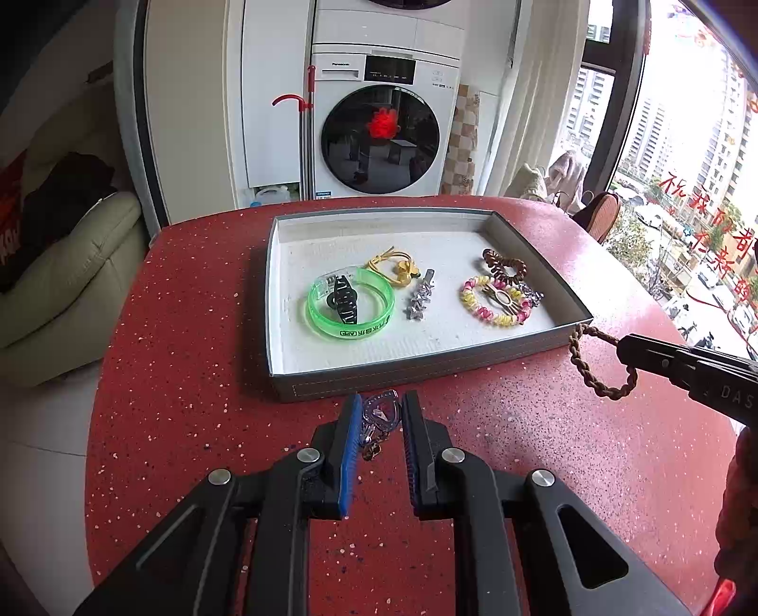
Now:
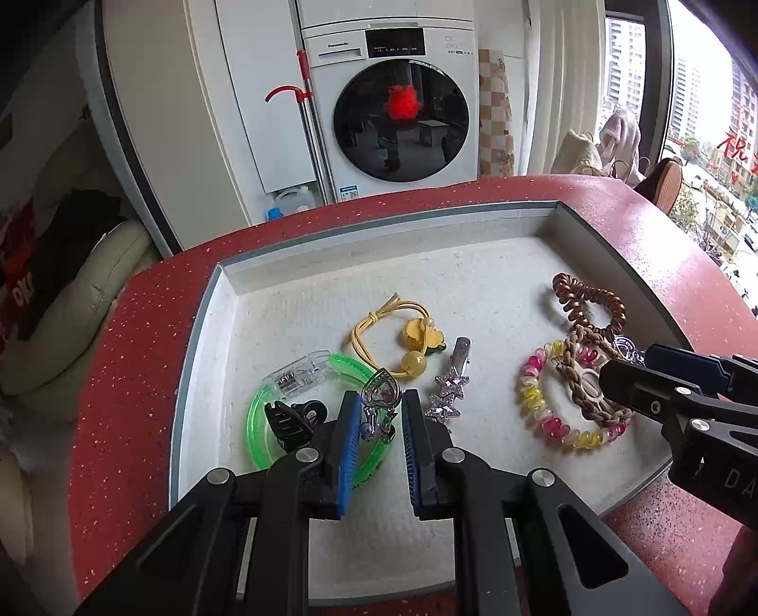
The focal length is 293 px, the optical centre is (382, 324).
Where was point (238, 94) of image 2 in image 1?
[243, 93]
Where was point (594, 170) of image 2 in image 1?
[539, 198]
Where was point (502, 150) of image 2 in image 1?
[464, 175]
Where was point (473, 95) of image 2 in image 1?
[446, 124]
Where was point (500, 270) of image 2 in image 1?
[451, 245]
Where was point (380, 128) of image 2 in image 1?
[358, 142]
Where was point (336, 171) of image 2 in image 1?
[317, 177]
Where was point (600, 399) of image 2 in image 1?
[509, 304]
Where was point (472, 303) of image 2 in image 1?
[434, 259]
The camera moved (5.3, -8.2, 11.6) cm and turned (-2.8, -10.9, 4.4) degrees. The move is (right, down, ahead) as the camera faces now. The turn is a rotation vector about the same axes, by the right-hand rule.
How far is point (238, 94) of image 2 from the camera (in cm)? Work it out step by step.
In image 1: (243, 93)
Lens distortion: too large to triangulate
Depth by eye: about 67.5 cm
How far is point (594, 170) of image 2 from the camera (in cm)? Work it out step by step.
In image 1: (539, 198)
Lens distortion: too large to triangulate
Depth by eye: about 51.9 cm
